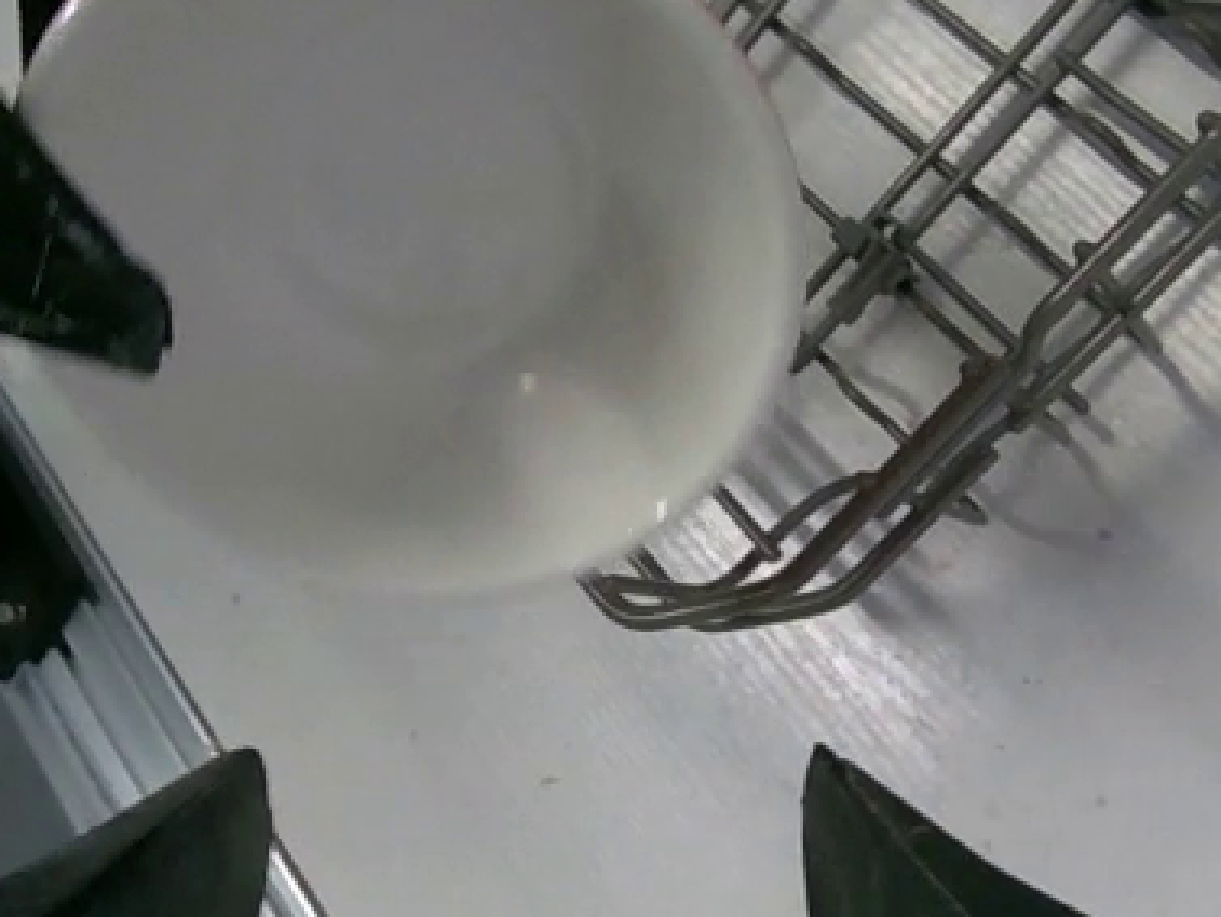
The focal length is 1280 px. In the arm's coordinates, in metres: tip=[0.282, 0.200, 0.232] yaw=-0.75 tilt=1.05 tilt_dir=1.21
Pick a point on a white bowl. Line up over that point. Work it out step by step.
White bowl: at (445, 170)
Going straight down, the gripper lands at: (1038, 736)
Error right in the picture ≈ -0.035 m
Error up in the picture ≈ 0.090 m
Picture right, in the arm's axes = (cos(yaw), sin(yaw)) = (cos(-0.75), sin(-0.75)) = (0.732, -0.682)
Picture up, in the arm's axes = (-sin(yaw), cos(yaw)) = (0.682, 0.732)
Move = error right × picture right + error up × picture up = -0.035 × (0.732, -0.682) + 0.090 × (0.682, 0.732) = (0.036, 0.090) m
New position = tip + move = (0.282, 0.200) + (0.036, 0.090) = (0.318, 0.290) m
Distance to move = √(0.036² + 0.090²) = 0.097 m
Lined up already (within 0.02 m)? 0.097 ≥ 0.02, so no
